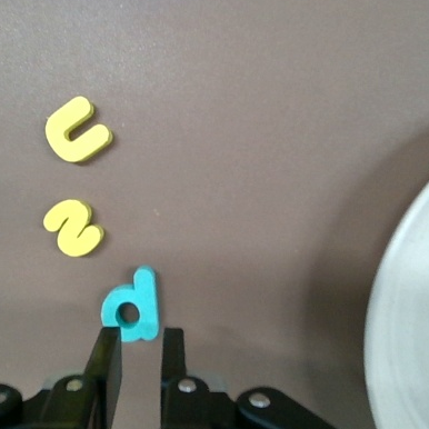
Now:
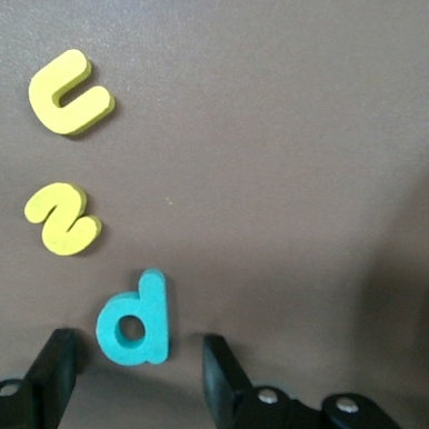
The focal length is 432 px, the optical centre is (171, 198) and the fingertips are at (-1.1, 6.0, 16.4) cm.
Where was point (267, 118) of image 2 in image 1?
[232, 146]
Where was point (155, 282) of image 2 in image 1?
[146, 276]
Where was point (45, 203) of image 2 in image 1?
[59, 216]
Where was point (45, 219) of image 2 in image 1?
[59, 228]
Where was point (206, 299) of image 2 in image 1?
[186, 289]
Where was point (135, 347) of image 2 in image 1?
[132, 327]
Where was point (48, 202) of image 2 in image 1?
[61, 215]
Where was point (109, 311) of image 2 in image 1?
[111, 300]
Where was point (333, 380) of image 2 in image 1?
[288, 352]
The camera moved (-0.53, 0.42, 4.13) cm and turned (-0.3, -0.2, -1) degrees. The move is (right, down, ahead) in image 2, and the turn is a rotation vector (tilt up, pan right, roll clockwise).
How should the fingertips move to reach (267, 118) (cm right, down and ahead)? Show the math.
Same point in image 1: (232, 146)
Lens distortion: small
With the camera's turn undone = (232, 146) rotated by (0.3, 0.2, 1) degrees = (234, 145)
Parallax in x = 234 - 267 = -33 px
Pixels from centre = 234 - 171 = 63 px
Depth = (focal length * move right - pixels from centre * move ahead) / parallax = (432 * (-0.53) - 63 * 4.13) / (-33) = (-228.96 - 260.19) / (-33) = -489.15 / (-33) = 14.8 cm
Right of the camera = (x - centre x) * depth / focal length = (267 - 171) * 14.8 / 432 = 3.3 cm
Down from the camera = (y - centre y) * depth / focal length = (118 - 198) * 14.8 / 432 = -2.7 cm
Offset = (right, down, depth) - fingertips = (3.3, -2.7, 14.8) - (-1.1, 6.0, 16.4) = (4.4, -8.7, -1.6) cm
Is that point where the fingertips would close? no
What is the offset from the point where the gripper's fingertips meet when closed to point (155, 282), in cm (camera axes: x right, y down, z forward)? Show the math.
Same point in image 1: (146, 276)
Lens distortion: small
With the camera's turn undone = (146, 276) rotated by (0.3, 0.2, 1) degrees = (146, 273)
Parallax in x = 146 - 155 = -9 px, too small to triangulate
Estimated depth: about 14.6 cm
Right of the camera = (x - centre x) * depth / focal length = (155 - 171) * 14.6 / 432 = -0.5 cm
Down from the camera = (y - centre y) * depth / focal length = (282 - 198) * 14.6 / 432 = 2.8 cm
Offset = (right, down, depth) - fingertips = (-0.5, 2.8, 14.6) - (-1.1, 6.0, 16.4) = (0.6, -3.2, -1.8) cm
Is that point where the fingertips would close? no
